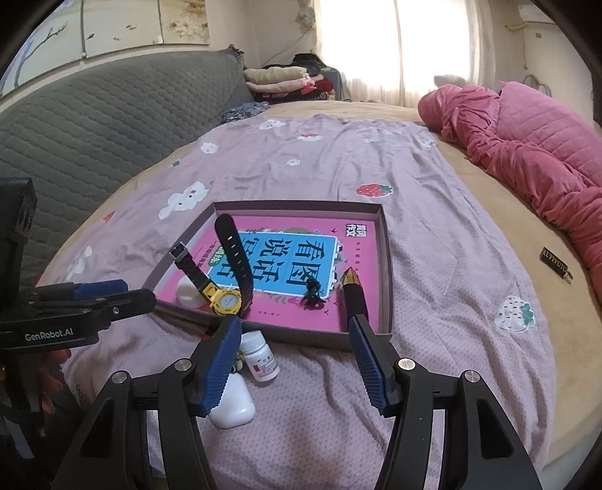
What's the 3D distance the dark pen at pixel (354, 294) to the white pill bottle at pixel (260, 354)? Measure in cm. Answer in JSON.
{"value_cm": 11.0}

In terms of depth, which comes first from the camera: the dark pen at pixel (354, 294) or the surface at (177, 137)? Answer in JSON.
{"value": "dark pen at pixel (354, 294)"}

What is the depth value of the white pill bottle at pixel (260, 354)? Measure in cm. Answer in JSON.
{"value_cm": 19.7}

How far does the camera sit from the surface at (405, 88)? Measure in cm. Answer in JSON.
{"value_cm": 185.7}

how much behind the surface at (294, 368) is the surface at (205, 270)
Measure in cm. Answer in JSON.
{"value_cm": 10.0}

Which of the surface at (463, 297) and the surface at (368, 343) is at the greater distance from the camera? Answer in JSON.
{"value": "surface at (463, 297)"}

